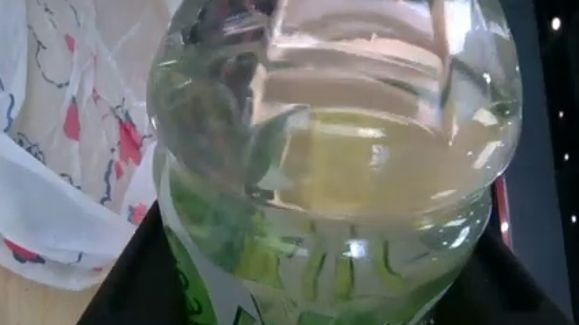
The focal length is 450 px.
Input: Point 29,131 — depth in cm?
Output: Point 29,131 sits about 26.6 cm away.
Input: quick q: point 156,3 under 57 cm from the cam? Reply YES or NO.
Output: YES
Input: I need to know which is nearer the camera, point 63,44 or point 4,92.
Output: Point 4,92 is closer.
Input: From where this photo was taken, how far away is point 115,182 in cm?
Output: The depth is 35.4 cm.
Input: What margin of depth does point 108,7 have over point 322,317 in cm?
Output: By about 29.6 cm.
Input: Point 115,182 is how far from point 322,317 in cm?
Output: 31.1 cm
